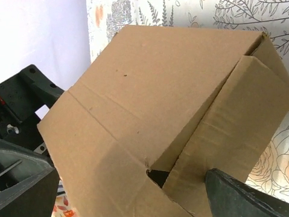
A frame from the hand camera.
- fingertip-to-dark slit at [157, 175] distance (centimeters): 1.9
